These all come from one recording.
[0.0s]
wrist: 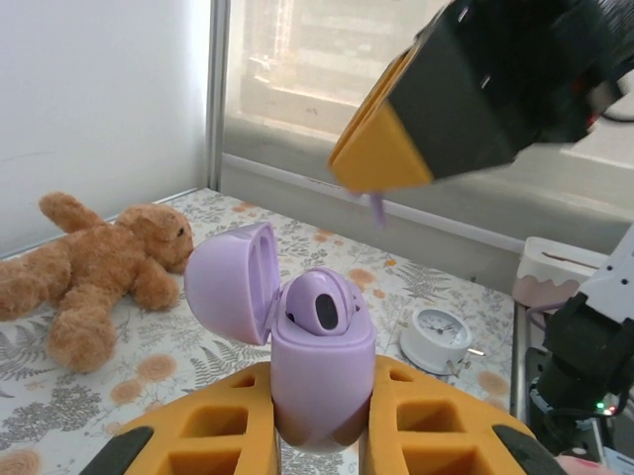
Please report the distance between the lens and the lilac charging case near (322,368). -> I'd estimate 6.8 centimetres.
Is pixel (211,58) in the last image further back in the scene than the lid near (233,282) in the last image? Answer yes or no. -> yes
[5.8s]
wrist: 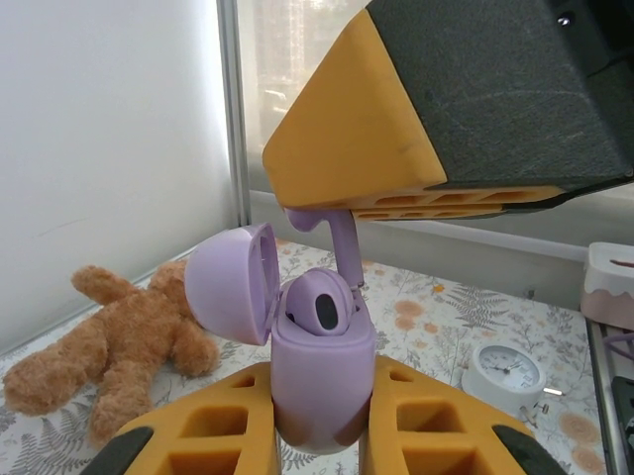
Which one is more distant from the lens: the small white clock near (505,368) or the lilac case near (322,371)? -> The small white clock is more distant.
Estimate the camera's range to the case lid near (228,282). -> The case lid near (228,282) sits about 7.0 centimetres away.
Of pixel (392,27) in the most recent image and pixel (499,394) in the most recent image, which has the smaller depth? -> Pixel (392,27) in the most recent image sits closer.
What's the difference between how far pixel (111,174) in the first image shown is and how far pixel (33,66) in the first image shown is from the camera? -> 18.5 centimetres more distance.
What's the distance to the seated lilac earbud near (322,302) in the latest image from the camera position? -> I'd say 7.1 centimetres.
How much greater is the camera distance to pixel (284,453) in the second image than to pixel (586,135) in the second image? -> It's 33.1 centimetres deeper.
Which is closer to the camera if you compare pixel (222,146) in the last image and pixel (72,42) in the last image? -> Pixel (72,42) in the last image sits closer.
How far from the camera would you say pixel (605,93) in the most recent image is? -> Depth: 7.4 centimetres.
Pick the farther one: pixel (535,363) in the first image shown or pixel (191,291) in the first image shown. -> Pixel (535,363) in the first image shown, I'd say.
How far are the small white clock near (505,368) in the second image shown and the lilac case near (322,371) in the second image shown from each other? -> Somewhere around 46.9 centimetres.
